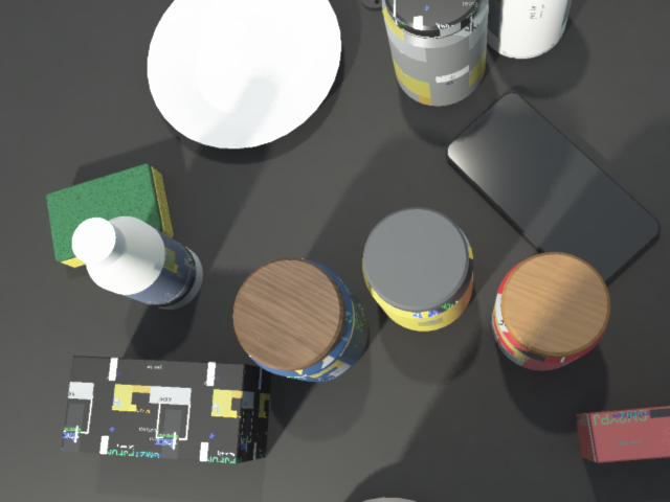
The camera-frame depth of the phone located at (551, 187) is 548 millimetres.
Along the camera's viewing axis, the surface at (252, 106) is 610 millimetres out.
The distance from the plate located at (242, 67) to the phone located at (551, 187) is 273 millimetres.
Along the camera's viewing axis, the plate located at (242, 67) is 620 millimetres out.
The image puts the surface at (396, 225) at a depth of 468 millimetres.
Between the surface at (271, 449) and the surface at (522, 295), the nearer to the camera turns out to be the surface at (522, 295).
